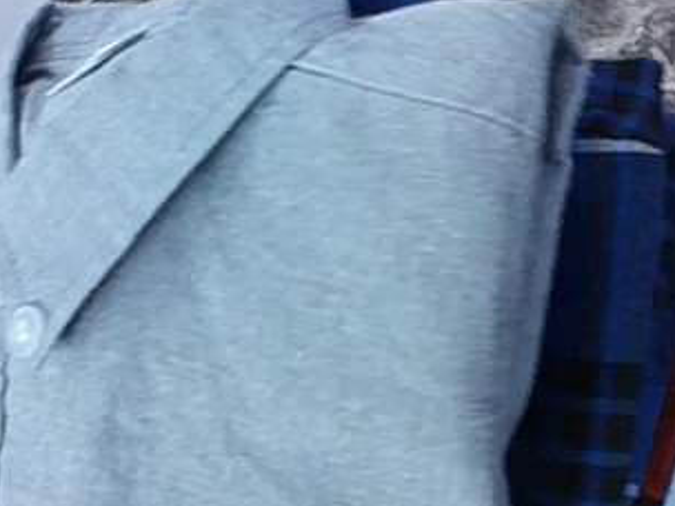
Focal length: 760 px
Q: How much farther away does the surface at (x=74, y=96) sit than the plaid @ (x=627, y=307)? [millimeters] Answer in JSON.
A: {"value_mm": 43}
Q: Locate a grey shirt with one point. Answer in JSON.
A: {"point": [252, 329]}
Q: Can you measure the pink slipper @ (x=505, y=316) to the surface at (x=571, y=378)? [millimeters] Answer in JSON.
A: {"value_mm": null}
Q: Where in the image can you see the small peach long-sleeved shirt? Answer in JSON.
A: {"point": null}
